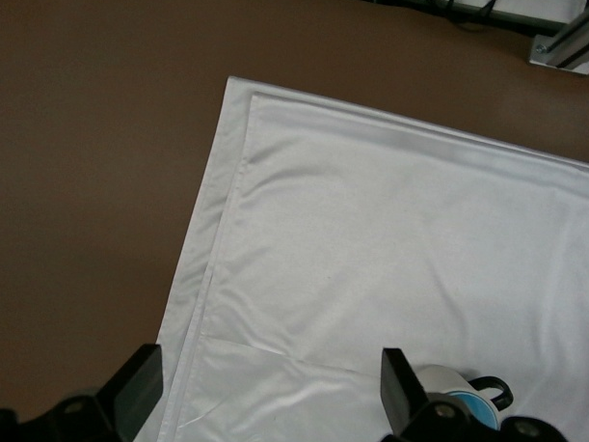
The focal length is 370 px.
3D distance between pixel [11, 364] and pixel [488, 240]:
715mm
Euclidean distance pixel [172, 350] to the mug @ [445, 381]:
371mm
